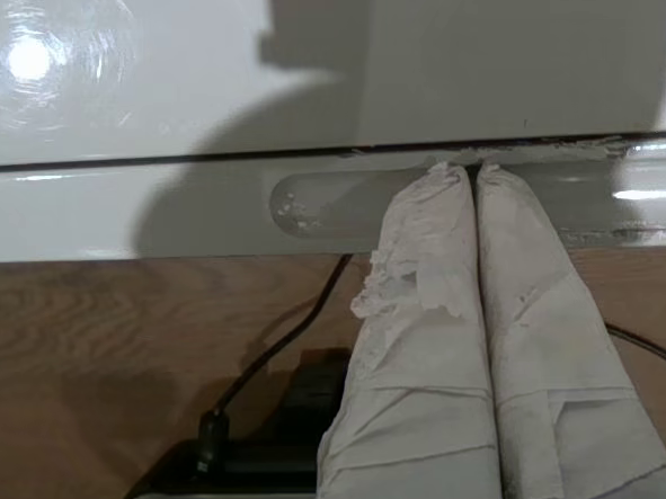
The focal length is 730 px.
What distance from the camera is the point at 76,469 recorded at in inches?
40.07

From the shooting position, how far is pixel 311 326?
83.7cm

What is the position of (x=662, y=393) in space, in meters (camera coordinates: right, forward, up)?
(0.358, 0.752, -0.157)

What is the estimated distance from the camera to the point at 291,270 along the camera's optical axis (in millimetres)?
819

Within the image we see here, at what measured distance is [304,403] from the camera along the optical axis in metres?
0.740

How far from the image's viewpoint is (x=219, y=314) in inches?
34.00

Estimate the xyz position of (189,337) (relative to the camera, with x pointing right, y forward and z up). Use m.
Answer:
(-0.170, 0.886, -0.105)

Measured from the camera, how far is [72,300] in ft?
2.984

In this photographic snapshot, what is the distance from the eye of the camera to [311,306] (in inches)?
32.61

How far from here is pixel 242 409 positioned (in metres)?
0.902

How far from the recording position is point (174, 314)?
88.0 centimetres
